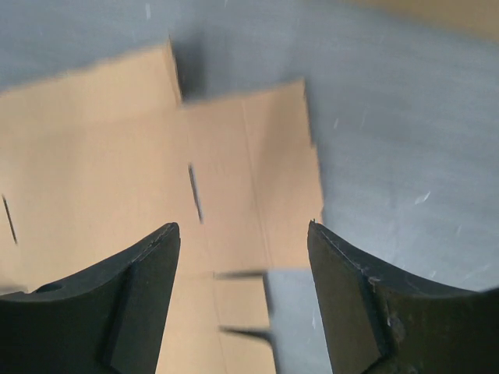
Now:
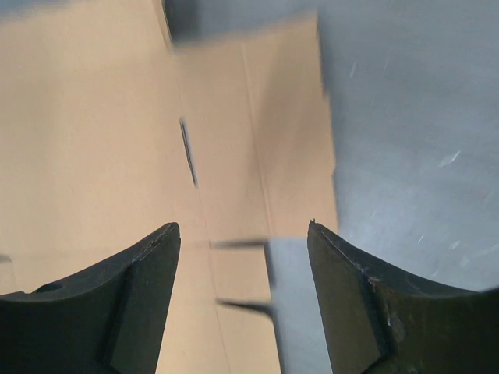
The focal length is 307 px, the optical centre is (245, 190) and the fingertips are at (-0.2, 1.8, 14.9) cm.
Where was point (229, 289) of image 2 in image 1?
[232, 317]
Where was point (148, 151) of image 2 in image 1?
[159, 191]
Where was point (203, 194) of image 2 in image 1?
[207, 229]
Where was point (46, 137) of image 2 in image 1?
[68, 178]
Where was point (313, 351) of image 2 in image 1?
out of view
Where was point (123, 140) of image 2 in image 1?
[137, 181]
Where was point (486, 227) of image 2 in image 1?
[459, 258]
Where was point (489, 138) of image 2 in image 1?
[454, 180]
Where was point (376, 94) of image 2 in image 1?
[356, 144]
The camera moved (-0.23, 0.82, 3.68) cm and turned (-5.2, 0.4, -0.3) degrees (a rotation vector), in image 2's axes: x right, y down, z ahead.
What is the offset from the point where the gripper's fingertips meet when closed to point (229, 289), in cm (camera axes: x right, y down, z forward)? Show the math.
Same point in image 1: (232, 317)
Lens distortion: small
Corrected for the turn = (232, 317) rotated by (5.2, -0.4, 0.3) degrees = (230, 285)
Disparity in y = 285 − 289 = -4 px, too small to triangulate
Depth by eye ≈ 30.7 cm
Right of the camera = (x − centre x) × depth / focal length = (229 − 245) × 30.7 / 307 = -1.6 cm
Down from the camera = (y − centre y) × depth / focal length = (289 − 190) × 30.7 / 307 = 9.9 cm
From the fingertips = (right, down, depth) − fingertips = (-1.6, 9.9, 30.7) − (-0.2, 1.8, 14.9) = (-1.4, 8.1, 15.8) cm
Between the fingers? no
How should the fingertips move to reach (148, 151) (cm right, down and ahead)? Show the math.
Same point in image 1: (159, 191)
Lens distortion: small
Corrected for the turn = (159, 191) rotated by (5.2, -0.4, 0.3) degrees = (156, 163)
Disparity in y = 163 − 151 = 12 px
Pixels from centre = 163 − 190 = -27 px
Depth = (focal length × move down − pixels from centre × move ahead) / disparity = (307 × 0.82 − (-27) × 3.68) / 12 = (251.74 − (-99.36)) / 12 = 351.1 / 12 = 29.3 cm
Right of the camera = (x − centre x) × depth / focal length = (148 − 245) × 29.3 / 307 = -9.3 cm
Down from the camera = (y − centre y) × depth / focal length = (151 − 190) × 29.3 / 307 = -3.7 cm
From the fingertips = (right, down, depth) − fingertips = (-9.3, -3.7, 29.3) − (-0.2, 1.8, 14.9) = (-9.1, -5.5, 14.4) cm
Between the fingers? no
